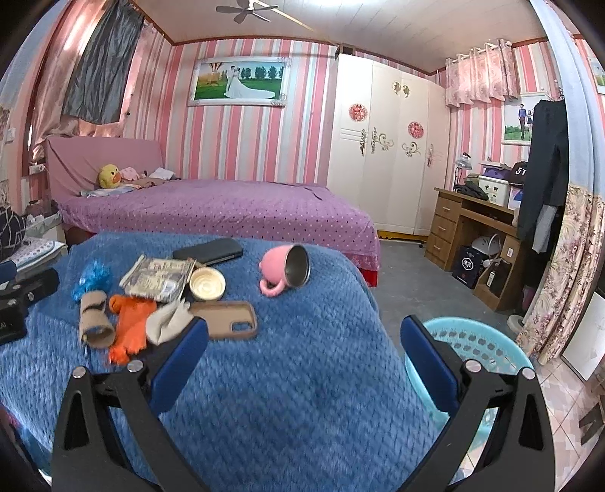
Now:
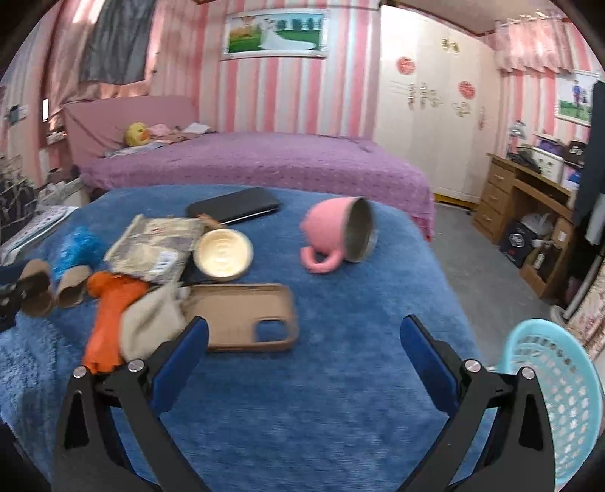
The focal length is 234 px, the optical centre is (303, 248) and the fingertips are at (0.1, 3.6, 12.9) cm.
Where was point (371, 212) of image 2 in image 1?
[307, 254]
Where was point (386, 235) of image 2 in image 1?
[321, 269]
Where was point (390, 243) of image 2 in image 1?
[323, 275]
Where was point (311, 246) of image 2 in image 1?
[265, 279]
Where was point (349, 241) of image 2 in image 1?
[290, 274]
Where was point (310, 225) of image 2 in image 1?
[264, 265]
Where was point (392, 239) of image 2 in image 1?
[325, 272]
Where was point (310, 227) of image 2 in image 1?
[264, 266]
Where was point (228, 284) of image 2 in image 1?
[212, 303]
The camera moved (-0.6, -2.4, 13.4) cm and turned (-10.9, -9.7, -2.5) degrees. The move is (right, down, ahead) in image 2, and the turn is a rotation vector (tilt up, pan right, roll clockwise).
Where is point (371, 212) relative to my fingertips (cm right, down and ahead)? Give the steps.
In image 1: (307, 254)
Lens distortion: too large to triangulate
Estimated depth ≈ 29.1 cm
Right of the camera ≈ 8.9 cm
Down from the camera ≈ -4.7 cm
From the fingertips = (right, down, depth) - fingertips = (8.9, -4.7, 29.1) - (0.1, 3.6, 12.9) = (8.8, -8.3, 16.2) cm
Would the fingertips close on that exact spot? no
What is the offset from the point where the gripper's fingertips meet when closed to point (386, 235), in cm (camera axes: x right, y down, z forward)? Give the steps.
In image 1: (321, 269)
Lens distortion: too large to triangulate
Estimated depth ≈ 33.4 cm
Right of the camera ≈ 12.5 cm
Down from the camera ≈ -2.0 cm
From the fingertips = (right, down, depth) - fingertips = (12.5, -2.0, 33.4) - (0.1, 3.6, 12.9) = (12.4, -5.6, 20.5) cm
Would the fingertips close on that exact spot? no
